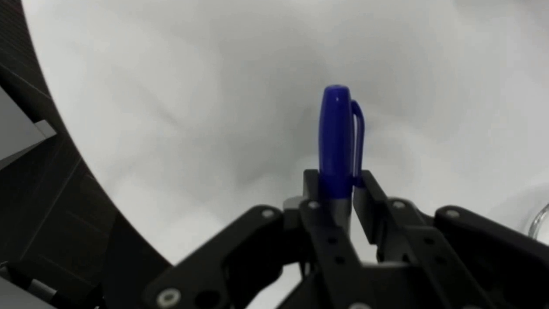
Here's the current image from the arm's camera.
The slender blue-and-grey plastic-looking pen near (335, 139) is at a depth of 153 mm.
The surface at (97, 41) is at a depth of 224 mm.
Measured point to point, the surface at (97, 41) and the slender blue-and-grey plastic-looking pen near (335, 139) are 182 mm apart.
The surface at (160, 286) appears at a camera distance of 86 mm.
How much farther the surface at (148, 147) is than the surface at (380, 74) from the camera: 35 mm.
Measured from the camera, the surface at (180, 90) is 233 mm away.
